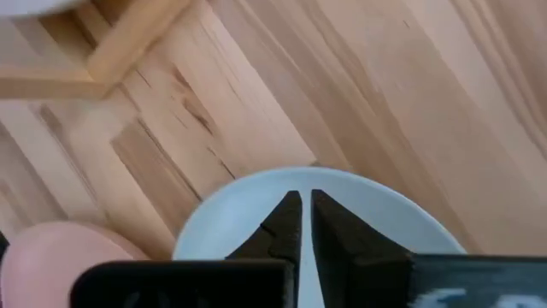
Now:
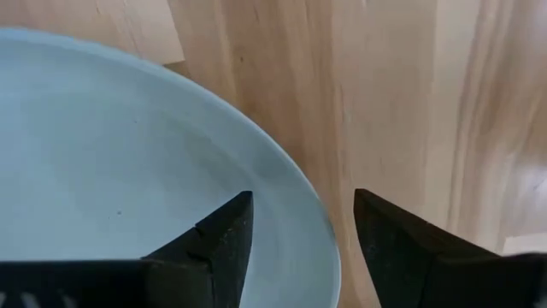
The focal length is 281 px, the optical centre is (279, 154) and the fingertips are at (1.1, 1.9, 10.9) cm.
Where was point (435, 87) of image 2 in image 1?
[481, 109]
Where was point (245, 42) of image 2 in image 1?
[343, 135]
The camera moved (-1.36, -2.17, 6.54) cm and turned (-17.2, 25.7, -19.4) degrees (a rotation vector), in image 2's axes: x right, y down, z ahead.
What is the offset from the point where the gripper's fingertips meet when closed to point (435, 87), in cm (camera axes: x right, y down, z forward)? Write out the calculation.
In image 1: (481, 109)
Lens distortion: small
Without the rotation = (481, 109) rotated by (17.2, -25.7, 19.4) degrees = (352, 77)
Disparity in x = 352 − 435 = -83 px
Pixels from centre = 352 − 279 = 73 px
Depth = (focal length × move right − pixels from centre × move ahead) / disparity = (281 × (-1.36) − 73 × 6.54) / (-83) = (-382.16 − 477.42) / (-83) = -859.58 / (-83) = 10.4 cm
Right of the camera = (x − centre x) × depth / focal length = (435 − 279) × 10.4 / 281 = 5.8 cm
Down from the camera = (y − centre y) × depth / focal length = (87 − 154) × 10.4 / 281 = -2.5 cm
From the fingertips = (right, down, depth) − fingertips = (5.8, -2.5, 10.4) − (1.1, 1.9, 10.9) = (4.7, -4.4, -0.5) cm
If I closed now, would that point be between the fingertips? no
